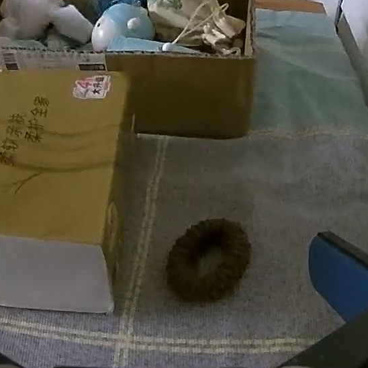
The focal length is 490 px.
Prompt: need distance the tissue pack at (40, 174) to the cream drawstring pouch at (192, 3)
Roughly is fine.
Response: 20 cm

Prompt: Distance from the blue plush toy at (124, 27) to pixel (227, 140)? Roughly is fine.
Response: 12 cm

Prompt: What is the distance between the camera and the cream drawstring pouch at (192, 3)? Roughly is fine.
Response: 36 cm

Prompt: The dark brown scrunchie at (209, 260): more than 20 cm from the lens or not?
Response: Yes

